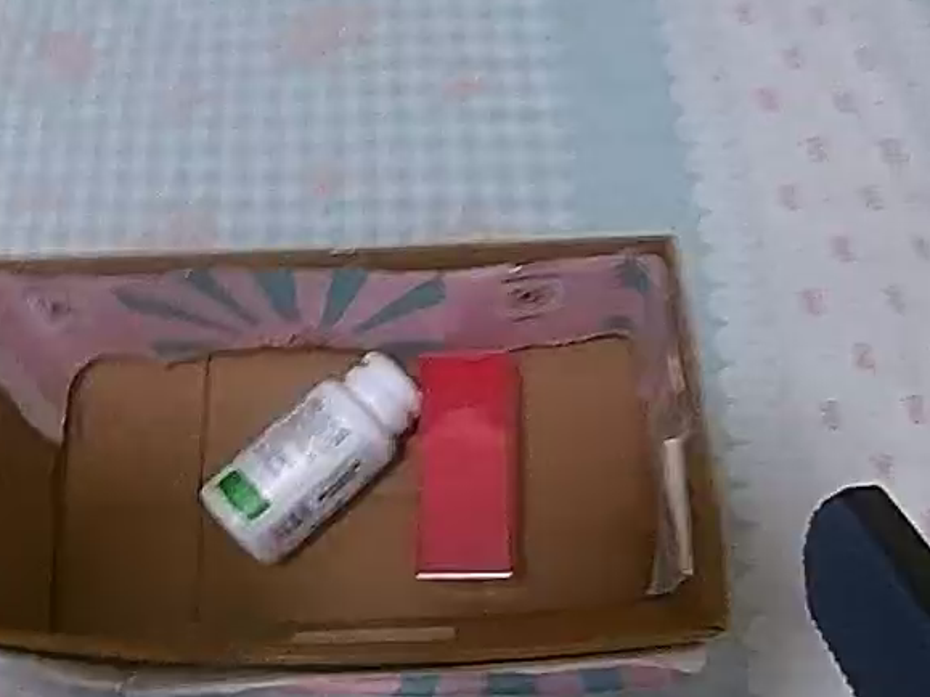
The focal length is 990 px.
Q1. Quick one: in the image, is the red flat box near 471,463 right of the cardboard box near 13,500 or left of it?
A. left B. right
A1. B

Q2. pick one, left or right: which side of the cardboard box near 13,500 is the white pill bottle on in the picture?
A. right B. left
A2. A

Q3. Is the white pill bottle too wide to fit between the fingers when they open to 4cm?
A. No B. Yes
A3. B

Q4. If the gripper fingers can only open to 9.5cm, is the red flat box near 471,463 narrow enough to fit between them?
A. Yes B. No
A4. A

